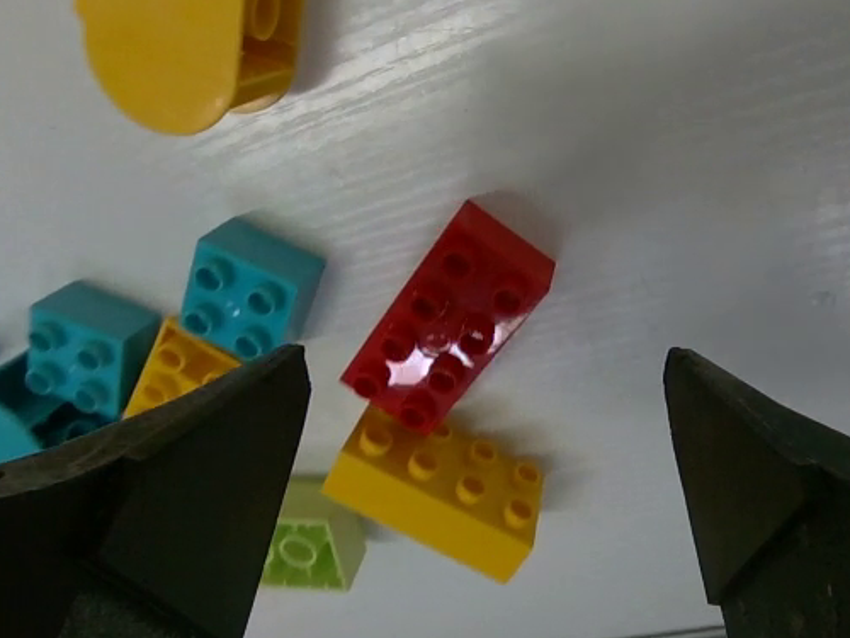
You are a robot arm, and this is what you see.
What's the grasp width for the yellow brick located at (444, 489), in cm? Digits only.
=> 3.4
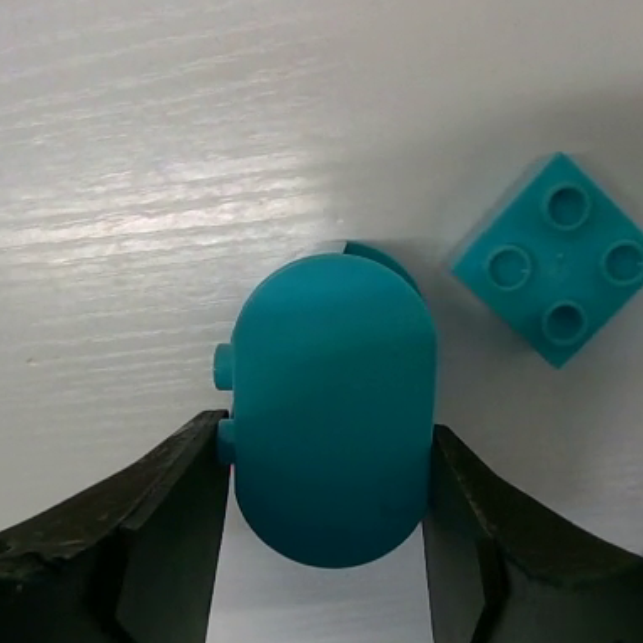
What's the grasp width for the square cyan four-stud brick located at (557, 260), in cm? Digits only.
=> 3.1
